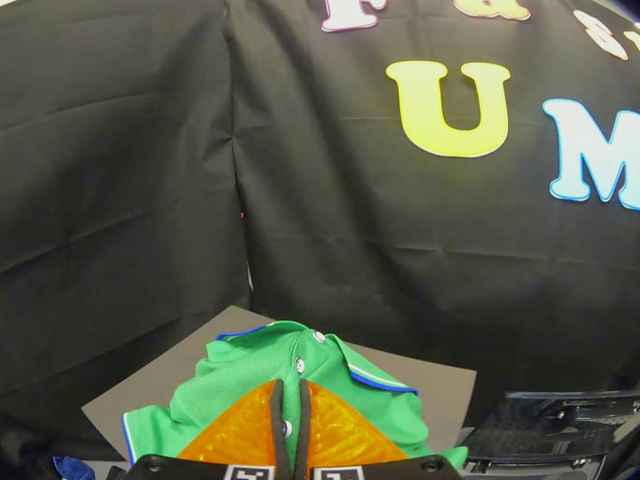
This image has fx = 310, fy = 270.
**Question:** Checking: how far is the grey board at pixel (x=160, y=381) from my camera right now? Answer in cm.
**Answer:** ~30.2 cm.

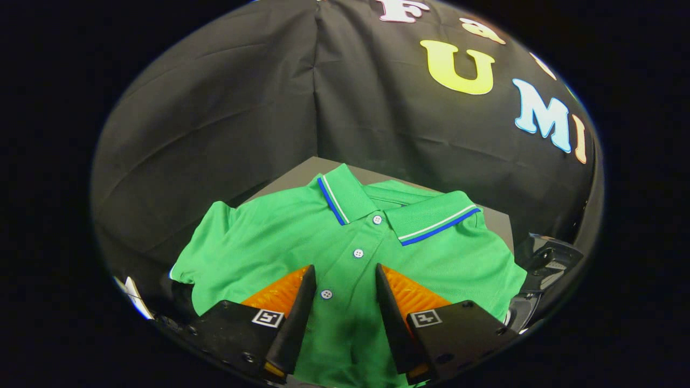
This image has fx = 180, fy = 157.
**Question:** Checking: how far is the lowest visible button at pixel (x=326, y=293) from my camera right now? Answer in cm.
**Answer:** ~12.8 cm.

